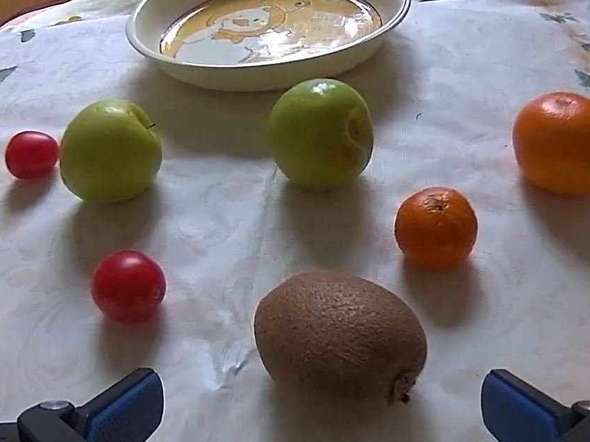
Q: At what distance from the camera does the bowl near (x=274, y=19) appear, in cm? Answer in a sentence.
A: Looking through the camera, the bowl near (x=274, y=19) is about 36.2 centimeters away.
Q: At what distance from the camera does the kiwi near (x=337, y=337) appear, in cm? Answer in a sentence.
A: Looking through the camera, the kiwi near (x=337, y=337) is about 16.5 centimeters away.
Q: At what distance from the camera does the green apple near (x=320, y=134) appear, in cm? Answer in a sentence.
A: Looking through the camera, the green apple near (x=320, y=134) is about 22.6 centimeters away.
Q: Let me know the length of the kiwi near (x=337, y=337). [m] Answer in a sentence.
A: From one end to the other, the kiwi near (x=337, y=337) is roughly 0.061 meters.
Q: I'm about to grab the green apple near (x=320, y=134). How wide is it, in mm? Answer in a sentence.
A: Side to side, the width of the green apple near (x=320, y=134) is about 48 millimeters.
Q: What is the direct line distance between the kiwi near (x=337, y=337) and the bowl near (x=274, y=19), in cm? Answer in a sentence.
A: Going straight from the kiwi near (x=337, y=337) to the bowl near (x=274, y=19) covers 28.3 centimeters.
